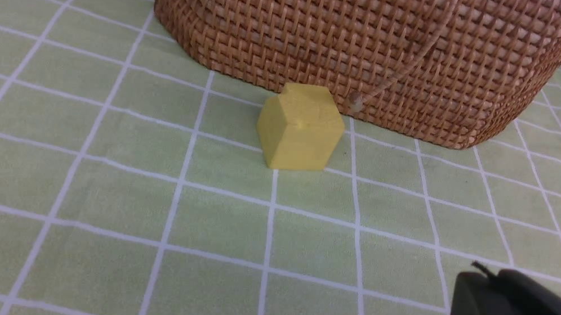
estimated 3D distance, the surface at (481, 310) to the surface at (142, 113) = 22 cm
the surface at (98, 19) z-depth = 32 cm
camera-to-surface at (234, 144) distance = 28 cm
